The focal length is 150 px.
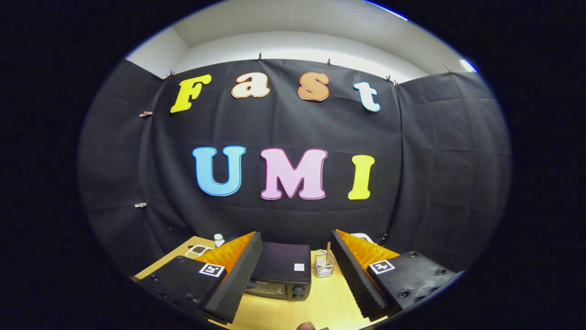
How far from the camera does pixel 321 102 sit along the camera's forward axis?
0.89 metres

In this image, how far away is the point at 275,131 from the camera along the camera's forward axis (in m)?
0.86

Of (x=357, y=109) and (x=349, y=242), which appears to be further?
(x=357, y=109)

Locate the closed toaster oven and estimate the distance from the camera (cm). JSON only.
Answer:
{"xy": [281, 271], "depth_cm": 34.4}

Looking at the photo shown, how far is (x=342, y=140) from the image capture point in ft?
2.99

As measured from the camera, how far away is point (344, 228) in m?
0.92

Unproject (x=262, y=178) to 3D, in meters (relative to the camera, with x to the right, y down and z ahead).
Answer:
(-0.204, 0.047, 0.859)

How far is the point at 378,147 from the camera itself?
0.95 m

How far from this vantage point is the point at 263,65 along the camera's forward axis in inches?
32.33

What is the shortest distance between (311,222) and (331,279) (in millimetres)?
477

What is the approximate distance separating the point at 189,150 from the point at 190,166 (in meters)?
0.12

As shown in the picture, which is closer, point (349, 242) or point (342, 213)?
point (349, 242)

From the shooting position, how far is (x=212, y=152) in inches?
31.71

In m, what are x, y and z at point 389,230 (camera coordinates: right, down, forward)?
(0.732, 0.538, 0.937)

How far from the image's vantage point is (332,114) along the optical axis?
2.955 ft

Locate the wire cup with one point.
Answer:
[324,266]

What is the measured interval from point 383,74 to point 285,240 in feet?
5.88

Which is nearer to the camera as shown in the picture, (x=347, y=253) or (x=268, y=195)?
(x=347, y=253)

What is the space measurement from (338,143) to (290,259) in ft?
2.55
